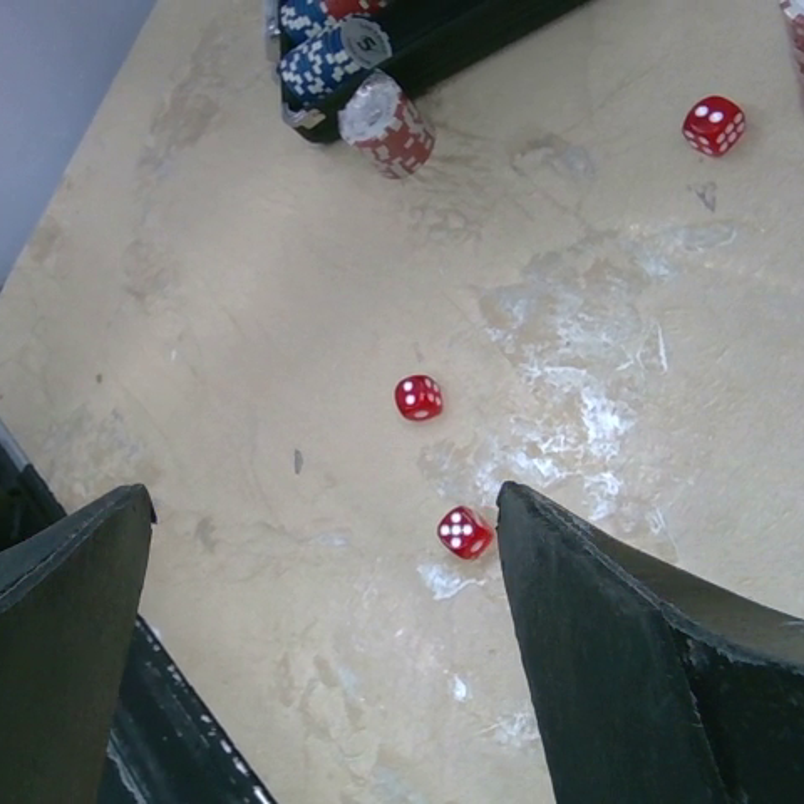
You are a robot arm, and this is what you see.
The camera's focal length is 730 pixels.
breadth of the red die near <712, 126>: 23 millimetres
the red die near <712, 126> distance from viewpoint: 301 millimetres
